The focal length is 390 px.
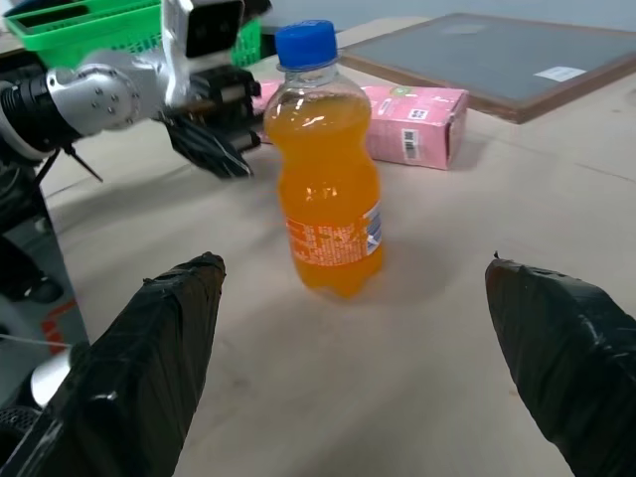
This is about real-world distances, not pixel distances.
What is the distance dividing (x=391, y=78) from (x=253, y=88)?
0.935ft

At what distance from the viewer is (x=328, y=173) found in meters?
0.205

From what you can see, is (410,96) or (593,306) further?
(410,96)

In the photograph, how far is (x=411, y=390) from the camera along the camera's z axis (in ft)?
0.625

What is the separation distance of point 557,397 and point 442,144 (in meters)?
0.280

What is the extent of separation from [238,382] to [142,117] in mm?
242

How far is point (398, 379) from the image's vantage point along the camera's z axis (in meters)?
0.197

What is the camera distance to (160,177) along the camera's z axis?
40.6 centimetres

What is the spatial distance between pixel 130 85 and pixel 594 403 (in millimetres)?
348

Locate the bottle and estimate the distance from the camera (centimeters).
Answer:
(326, 198), 21.2 centimeters

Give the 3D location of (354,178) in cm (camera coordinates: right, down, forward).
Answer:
(2.2, -3.1, 20.9)

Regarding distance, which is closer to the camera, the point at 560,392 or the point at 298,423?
the point at 560,392

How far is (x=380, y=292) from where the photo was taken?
240 millimetres

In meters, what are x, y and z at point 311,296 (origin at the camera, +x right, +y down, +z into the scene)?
(-0.001, 0.037, 0.246)

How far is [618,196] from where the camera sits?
27.4 cm

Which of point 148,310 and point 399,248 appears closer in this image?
point 148,310

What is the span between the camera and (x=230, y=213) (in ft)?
1.098

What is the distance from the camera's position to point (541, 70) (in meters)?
0.434
